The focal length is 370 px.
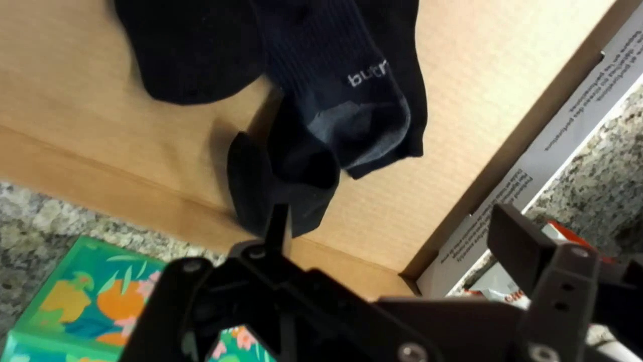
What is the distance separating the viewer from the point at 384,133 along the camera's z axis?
249mm

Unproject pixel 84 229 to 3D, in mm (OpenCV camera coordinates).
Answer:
(-186, 37, 286)

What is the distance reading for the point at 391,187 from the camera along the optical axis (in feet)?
0.98

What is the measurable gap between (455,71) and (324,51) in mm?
98

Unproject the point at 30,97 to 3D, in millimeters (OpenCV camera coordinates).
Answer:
(-184, -53, 231)

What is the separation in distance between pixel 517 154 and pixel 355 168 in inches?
5.21

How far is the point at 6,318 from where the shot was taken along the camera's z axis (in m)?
0.31

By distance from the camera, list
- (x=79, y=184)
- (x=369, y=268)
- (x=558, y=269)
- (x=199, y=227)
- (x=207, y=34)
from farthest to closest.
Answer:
(x=369, y=268) > (x=199, y=227) > (x=79, y=184) > (x=207, y=34) > (x=558, y=269)

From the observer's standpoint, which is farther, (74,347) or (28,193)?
(28,193)

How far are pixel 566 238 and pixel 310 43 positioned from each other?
27.2 cm

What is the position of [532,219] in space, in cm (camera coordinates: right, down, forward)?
(19.0, 3.4, 33.6)

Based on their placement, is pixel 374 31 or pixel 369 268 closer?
pixel 374 31

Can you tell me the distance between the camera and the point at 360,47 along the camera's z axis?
0.22 meters

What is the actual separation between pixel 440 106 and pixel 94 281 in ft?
0.91

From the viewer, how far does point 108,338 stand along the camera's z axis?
232 mm

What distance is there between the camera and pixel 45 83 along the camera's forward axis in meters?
0.23

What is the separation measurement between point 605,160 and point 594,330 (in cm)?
23.5

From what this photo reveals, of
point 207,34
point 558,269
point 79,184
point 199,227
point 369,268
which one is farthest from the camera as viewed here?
point 369,268

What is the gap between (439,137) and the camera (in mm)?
282

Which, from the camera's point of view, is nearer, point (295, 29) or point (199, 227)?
point (295, 29)

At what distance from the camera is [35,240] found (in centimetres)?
28.4

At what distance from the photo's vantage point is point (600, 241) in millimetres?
361

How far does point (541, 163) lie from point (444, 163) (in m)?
0.07
